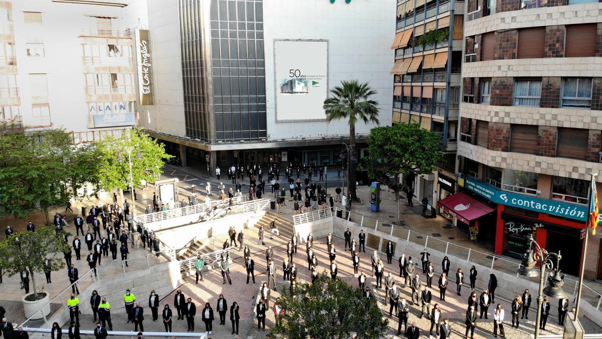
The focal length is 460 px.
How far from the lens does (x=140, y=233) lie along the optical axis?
2802cm

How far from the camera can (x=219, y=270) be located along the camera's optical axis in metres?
27.2

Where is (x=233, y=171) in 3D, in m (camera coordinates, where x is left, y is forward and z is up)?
(7.03, 47.16, -0.21)

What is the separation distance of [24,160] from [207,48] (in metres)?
24.5

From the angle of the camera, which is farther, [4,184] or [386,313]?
[4,184]

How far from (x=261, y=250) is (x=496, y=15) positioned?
65.9 ft

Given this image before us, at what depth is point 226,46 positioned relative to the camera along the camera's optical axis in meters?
50.0

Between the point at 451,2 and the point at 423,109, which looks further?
the point at 423,109

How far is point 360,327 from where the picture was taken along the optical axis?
12617 mm

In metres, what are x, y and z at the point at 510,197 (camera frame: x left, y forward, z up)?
(-12.00, 26.11, -1.58)

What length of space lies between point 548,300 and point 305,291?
46.5ft

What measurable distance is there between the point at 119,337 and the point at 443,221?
75.3 ft

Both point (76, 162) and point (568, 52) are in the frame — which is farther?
point (76, 162)

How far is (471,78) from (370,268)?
45.9ft

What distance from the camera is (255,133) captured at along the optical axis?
52.7m

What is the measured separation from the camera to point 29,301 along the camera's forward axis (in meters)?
19.5

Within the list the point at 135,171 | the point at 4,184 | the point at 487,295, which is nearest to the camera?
the point at 487,295

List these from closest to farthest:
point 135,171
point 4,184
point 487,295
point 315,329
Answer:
point 315,329 < point 487,295 < point 4,184 < point 135,171

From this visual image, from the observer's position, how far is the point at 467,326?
1894 cm

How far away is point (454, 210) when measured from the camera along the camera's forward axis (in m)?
29.3

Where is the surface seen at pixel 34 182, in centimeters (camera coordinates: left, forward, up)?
(1712, 2927, -84)

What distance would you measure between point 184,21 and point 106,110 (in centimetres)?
1617

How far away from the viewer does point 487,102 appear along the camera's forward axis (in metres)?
28.2
